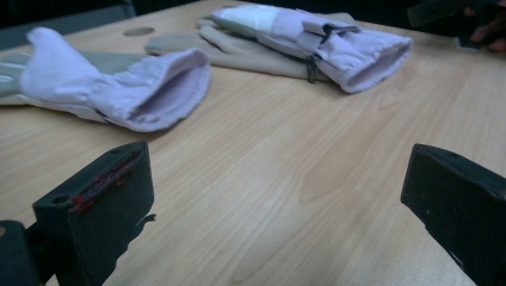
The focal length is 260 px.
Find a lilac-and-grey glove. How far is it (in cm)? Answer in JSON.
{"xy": [121, 89], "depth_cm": 20.2}
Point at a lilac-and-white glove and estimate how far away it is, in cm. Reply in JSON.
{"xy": [334, 49], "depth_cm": 24.7}
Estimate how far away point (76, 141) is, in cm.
20.5
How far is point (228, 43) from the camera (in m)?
0.314
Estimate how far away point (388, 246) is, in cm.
13.2
